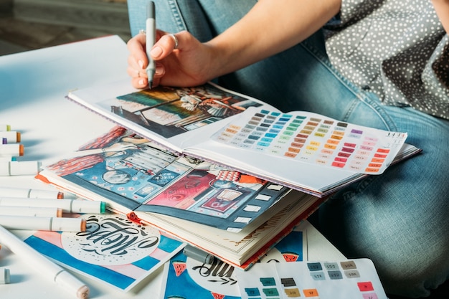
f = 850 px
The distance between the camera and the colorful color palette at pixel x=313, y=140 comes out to 0.84 meters.
